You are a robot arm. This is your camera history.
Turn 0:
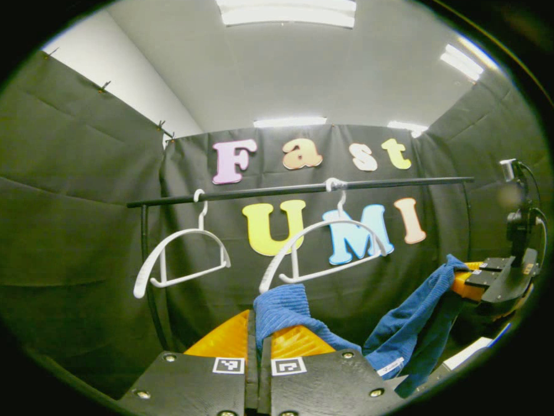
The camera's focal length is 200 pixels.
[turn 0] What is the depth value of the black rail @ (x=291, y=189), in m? 0.399
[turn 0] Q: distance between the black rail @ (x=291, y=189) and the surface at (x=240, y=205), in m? 0.651
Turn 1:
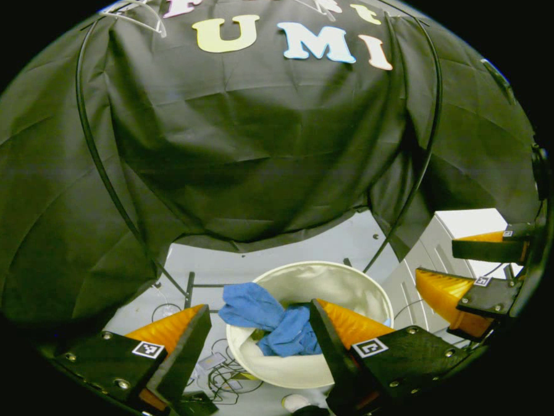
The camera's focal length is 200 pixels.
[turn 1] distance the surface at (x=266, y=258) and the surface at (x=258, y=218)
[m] 0.267
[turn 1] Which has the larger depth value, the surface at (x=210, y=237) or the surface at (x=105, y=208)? surface at (x=210, y=237)
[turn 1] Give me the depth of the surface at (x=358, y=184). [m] 1.093
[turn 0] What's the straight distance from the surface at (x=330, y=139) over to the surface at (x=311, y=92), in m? 1.528
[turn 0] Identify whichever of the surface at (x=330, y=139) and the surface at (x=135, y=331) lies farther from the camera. surface at (x=330, y=139)
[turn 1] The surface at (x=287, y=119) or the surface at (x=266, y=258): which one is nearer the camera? surface at (x=287, y=119)
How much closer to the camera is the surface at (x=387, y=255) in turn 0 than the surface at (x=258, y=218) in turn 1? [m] 0.205
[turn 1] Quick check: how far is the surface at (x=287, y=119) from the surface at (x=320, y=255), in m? 0.827
